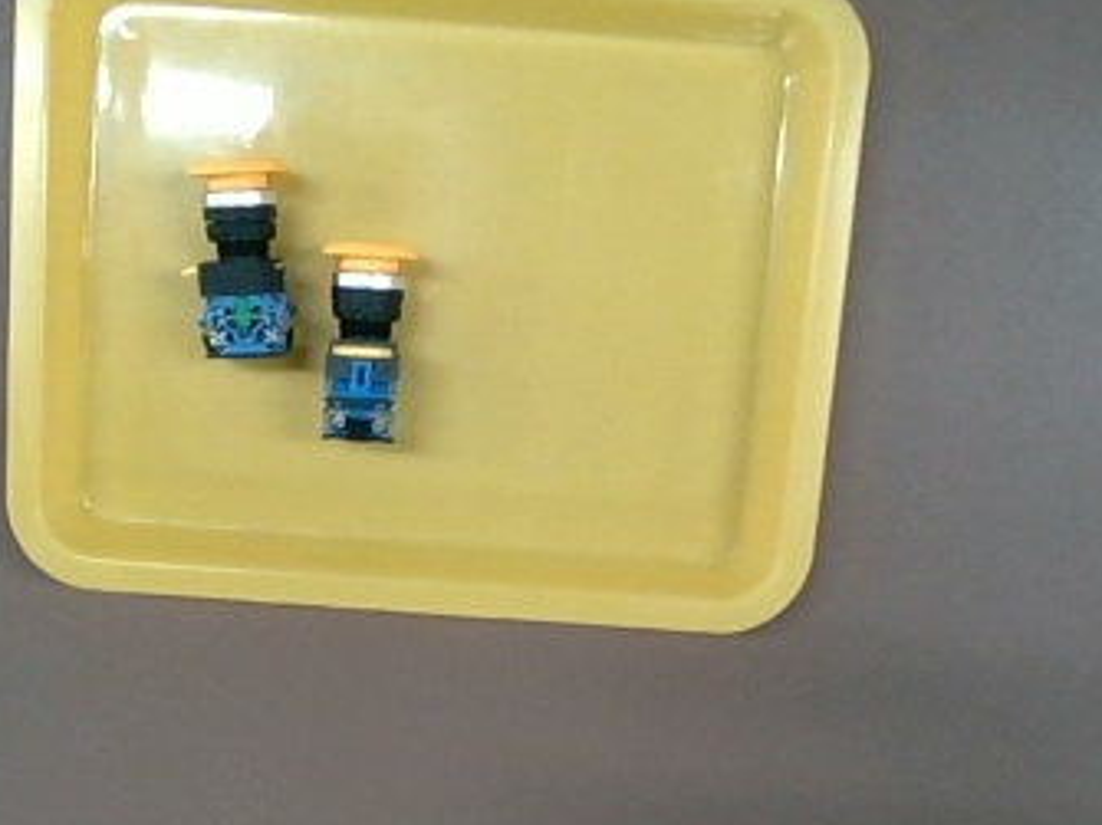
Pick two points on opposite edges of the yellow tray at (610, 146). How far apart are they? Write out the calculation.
True span ≈ 33.3 cm
Opposite edges: (14, 247), (841, 305)
Span in pixels = √((841 − 14)² + (305 − 247)²) = 829 px
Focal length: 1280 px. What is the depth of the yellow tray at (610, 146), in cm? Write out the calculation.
Distance from the camera = focal length × true span ÷ span in pixels = 1280 × 33.3 ÷ 829 = 51.4 cm
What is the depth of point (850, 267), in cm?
53.4
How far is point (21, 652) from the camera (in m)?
0.561
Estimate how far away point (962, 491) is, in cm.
54.9
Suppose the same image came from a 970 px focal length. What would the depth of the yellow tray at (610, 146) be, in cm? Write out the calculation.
Distance from the camera = focal length × true span ÷ span in pixels = 970 × 33.3 ÷ 829 = 39.0 cm
